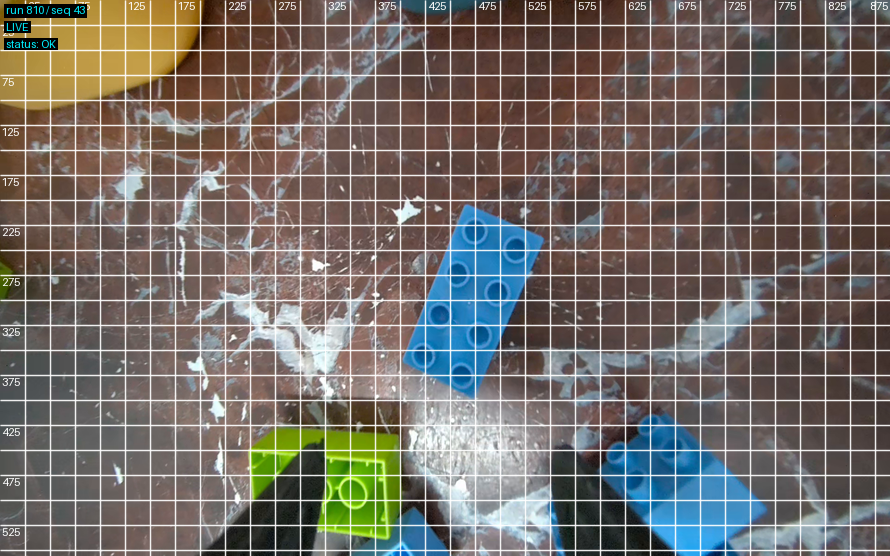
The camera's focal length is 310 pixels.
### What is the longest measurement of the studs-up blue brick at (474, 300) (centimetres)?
6 centimetres

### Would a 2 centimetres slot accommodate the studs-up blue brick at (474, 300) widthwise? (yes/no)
no

